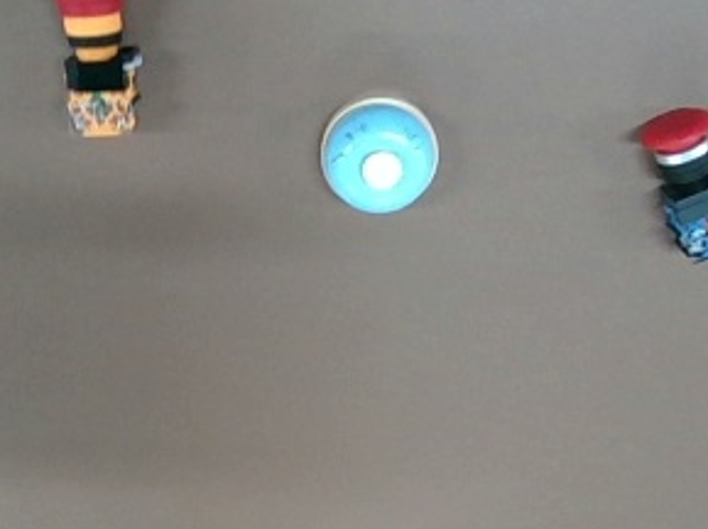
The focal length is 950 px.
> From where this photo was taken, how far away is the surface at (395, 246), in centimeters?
Approximately 55.0cm.
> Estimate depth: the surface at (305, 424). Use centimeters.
The surface at (305, 424) sits about 59.0cm away.
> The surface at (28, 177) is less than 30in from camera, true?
yes
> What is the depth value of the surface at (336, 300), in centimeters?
The depth is 56.1cm.
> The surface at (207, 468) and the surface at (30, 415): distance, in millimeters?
About 116mm apart.
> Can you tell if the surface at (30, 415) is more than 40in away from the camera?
no
